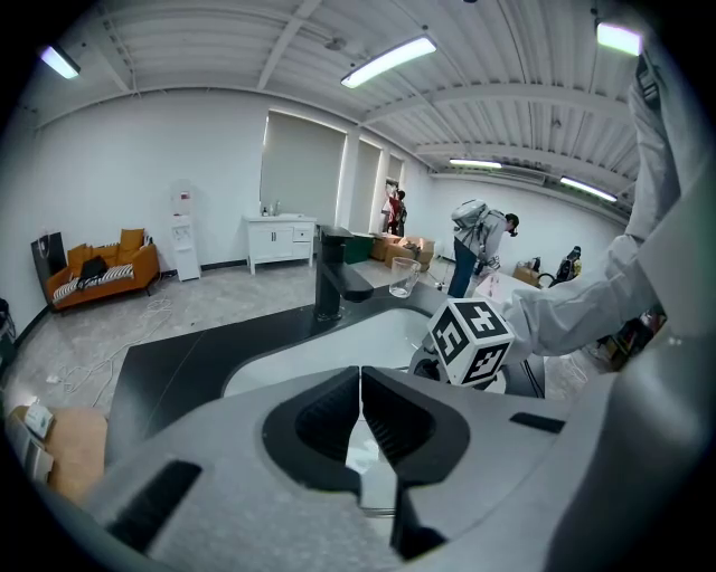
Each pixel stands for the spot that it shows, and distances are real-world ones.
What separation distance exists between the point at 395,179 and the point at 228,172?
3.60m

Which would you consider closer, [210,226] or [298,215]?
[210,226]

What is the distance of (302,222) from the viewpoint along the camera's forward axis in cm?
232.5

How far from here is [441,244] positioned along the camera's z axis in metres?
4.55

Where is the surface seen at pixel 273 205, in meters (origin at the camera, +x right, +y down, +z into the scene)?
(-1.339, -1.294, 2.401)

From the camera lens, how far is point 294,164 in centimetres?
233.0

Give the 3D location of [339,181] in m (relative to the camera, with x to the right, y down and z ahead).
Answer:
(-0.337, -2.021, 2.966)

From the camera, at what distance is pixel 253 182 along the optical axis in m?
2.00

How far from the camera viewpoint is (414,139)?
9.617ft

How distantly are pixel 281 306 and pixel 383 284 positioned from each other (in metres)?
1.47

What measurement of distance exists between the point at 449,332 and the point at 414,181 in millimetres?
5008

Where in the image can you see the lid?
[368,460]

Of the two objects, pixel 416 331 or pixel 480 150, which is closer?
pixel 416 331

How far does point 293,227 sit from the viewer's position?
7.440 ft

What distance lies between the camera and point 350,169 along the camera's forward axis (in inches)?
114.06

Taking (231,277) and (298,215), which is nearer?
(231,277)

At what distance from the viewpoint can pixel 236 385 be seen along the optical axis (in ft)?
0.59

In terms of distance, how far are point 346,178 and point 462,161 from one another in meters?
2.54
